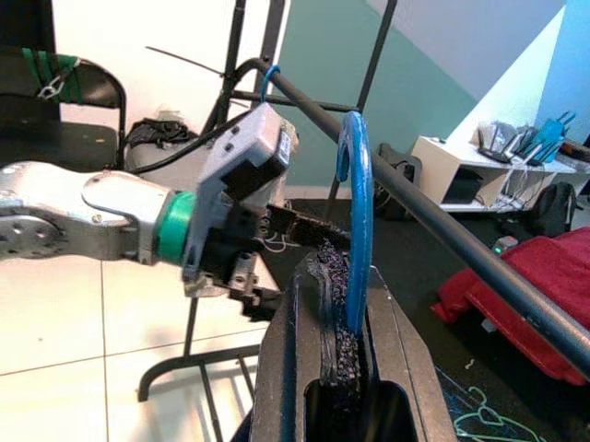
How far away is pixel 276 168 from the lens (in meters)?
0.209

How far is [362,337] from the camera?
0.074 metres

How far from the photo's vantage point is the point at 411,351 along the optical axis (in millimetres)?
71

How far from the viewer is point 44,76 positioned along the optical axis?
1.047 metres

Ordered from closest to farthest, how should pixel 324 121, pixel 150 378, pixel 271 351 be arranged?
pixel 271 351 → pixel 324 121 → pixel 150 378

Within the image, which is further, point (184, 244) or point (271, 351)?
point (184, 244)

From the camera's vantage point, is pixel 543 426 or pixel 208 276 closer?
pixel 208 276

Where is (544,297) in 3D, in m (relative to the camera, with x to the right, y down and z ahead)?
(0.127, 0.041, 0.193)

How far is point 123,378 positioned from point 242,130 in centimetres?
97.1

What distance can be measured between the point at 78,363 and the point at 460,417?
104.5 cm

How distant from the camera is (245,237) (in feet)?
0.849

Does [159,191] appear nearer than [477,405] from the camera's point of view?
Yes

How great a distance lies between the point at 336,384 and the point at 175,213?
0.733 ft

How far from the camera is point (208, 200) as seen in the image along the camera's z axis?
0.239 m

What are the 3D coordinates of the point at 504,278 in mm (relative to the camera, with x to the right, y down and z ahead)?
(114, 33, 206)

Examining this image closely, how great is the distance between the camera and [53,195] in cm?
25.4

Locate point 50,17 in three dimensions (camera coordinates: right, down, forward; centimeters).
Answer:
(-72.6, -59.4, 112.0)

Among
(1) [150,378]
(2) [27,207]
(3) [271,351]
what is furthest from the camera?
(1) [150,378]

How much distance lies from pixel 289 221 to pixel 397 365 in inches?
8.77

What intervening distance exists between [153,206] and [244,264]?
3.01 inches

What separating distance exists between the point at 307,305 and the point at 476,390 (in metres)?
1.306

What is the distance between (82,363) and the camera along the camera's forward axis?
3.212ft

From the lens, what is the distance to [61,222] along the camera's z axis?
25.4 centimetres
